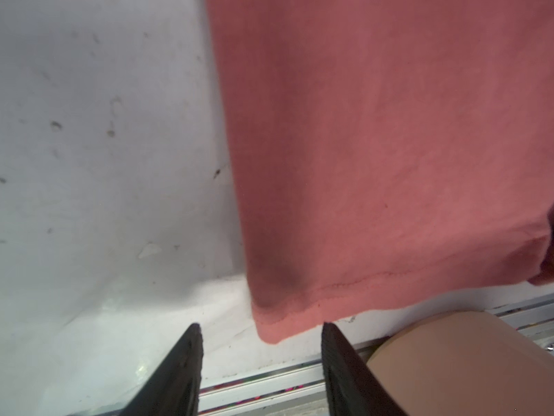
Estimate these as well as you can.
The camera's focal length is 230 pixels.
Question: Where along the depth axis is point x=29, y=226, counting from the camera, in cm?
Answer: Approx. 7.3 cm

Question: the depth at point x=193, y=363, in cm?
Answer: Approx. 8.2 cm

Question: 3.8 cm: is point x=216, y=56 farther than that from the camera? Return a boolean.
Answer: True

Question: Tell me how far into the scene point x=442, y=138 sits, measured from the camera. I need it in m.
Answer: Approx. 0.084 m

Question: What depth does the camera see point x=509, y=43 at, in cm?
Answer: Approx. 7.2 cm

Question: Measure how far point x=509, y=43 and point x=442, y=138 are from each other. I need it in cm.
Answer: Approx. 2.9 cm

